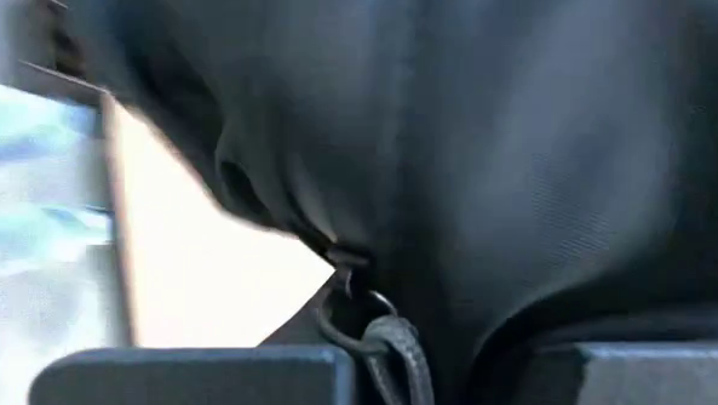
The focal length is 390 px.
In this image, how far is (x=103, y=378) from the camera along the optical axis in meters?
0.035

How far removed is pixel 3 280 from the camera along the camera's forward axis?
25.1 cm

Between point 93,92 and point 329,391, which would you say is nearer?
point 329,391

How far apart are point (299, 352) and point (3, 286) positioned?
0.314m

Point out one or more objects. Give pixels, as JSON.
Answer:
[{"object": "zipper pull cord", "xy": [386, 341]}]

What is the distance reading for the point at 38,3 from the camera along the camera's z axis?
0.683 ft

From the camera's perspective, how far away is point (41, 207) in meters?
0.247

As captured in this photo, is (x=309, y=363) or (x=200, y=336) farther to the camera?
(x=200, y=336)

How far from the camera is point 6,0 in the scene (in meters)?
0.199

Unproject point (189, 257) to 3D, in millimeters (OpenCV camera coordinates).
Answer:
(-99, 32, 229)

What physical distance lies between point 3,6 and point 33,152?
85 mm

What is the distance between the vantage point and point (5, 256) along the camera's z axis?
9.88 inches

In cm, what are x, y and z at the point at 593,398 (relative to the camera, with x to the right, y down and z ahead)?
(2.2, 1.8, 3.7)

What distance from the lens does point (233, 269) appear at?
0.224 metres

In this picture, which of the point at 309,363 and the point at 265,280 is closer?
the point at 309,363

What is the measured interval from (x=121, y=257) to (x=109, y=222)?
0.076 ft

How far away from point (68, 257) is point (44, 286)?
0.98 inches

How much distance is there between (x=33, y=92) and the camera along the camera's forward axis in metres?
0.212
